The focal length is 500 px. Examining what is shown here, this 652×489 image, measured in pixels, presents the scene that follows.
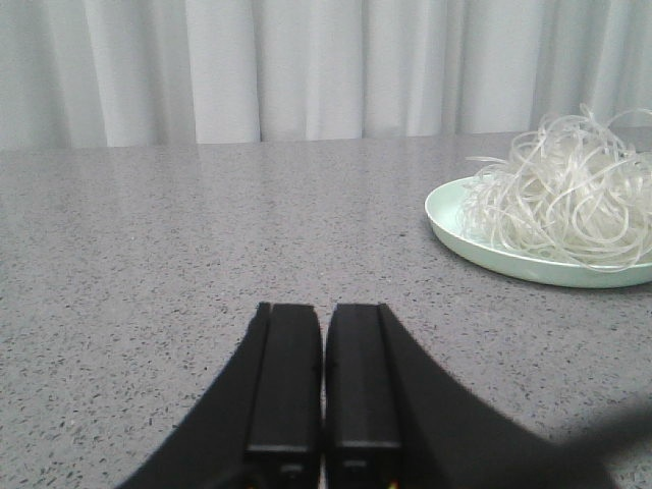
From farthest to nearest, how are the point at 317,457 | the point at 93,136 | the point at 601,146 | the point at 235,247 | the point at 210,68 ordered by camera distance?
1. the point at 93,136
2. the point at 210,68
3. the point at 235,247
4. the point at 601,146
5. the point at 317,457

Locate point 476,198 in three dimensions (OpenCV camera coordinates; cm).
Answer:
(12.0, -1.9, 40.3)

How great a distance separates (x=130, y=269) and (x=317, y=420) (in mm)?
308

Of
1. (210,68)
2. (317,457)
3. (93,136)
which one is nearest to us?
(317,457)

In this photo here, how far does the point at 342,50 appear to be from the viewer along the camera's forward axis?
681 mm

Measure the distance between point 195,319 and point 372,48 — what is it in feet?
1.754

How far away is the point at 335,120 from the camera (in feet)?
2.348

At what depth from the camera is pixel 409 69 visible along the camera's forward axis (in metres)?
0.703

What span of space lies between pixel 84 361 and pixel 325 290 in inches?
5.48

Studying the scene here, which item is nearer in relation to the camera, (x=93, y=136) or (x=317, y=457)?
(x=317, y=457)

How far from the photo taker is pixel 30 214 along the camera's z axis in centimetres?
46.8

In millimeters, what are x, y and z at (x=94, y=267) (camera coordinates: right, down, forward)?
(-166, 32, 358)

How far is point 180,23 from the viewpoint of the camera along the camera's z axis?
0.670 m

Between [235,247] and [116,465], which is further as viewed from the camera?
[235,247]

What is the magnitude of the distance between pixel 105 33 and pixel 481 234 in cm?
55.1

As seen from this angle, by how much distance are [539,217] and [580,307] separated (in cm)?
6.3

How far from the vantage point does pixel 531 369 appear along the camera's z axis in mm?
240

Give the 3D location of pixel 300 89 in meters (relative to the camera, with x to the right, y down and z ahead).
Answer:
(-0.038, -0.189, 0.714)

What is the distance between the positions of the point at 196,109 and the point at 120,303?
44.1 cm

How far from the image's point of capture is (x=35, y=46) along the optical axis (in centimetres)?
66.8

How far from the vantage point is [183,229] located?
420mm

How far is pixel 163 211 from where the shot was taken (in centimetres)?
46.4

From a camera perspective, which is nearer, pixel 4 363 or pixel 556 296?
pixel 4 363
